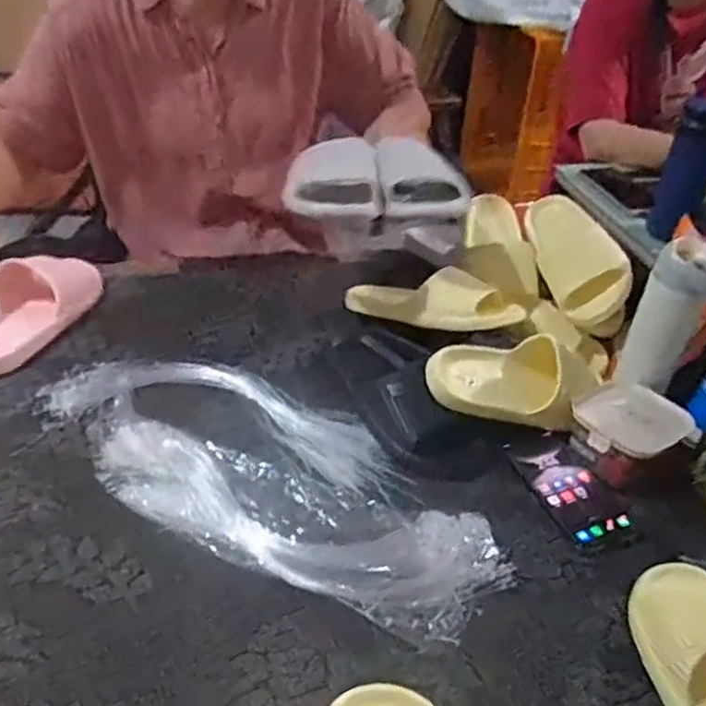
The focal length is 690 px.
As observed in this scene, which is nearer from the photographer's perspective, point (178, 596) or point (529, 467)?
point (178, 596)

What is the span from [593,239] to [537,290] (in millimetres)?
98

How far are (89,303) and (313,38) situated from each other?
0.52 meters

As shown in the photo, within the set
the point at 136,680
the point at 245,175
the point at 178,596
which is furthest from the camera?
the point at 245,175

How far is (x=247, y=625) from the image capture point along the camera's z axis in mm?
577

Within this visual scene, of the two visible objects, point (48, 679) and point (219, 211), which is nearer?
point (48, 679)

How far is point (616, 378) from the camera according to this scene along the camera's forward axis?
0.84 meters

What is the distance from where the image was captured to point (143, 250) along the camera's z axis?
1.17 m

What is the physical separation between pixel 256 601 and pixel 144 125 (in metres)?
0.78

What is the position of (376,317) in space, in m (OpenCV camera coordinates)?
(0.032, -0.044, 0.938)

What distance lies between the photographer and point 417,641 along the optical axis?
565 mm

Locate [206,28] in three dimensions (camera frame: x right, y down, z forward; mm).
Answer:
(-207, -457, 1042)

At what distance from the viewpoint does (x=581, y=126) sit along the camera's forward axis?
1334mm

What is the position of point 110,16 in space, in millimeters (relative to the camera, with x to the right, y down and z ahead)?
(-333, -458, 1015)

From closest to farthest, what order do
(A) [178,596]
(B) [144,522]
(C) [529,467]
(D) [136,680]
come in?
(D) [136,680], (A) [178,596], (B) [144,522], (C) [529,467]

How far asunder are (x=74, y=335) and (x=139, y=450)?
0.25 metres

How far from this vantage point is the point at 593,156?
1330mm

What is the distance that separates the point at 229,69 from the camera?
108.8 cm

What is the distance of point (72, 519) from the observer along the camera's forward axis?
2.193 ft

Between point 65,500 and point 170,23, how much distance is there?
2.248 ft

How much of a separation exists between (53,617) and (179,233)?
0.71 meters

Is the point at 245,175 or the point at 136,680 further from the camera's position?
the point at 245,175

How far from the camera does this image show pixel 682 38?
1362mm
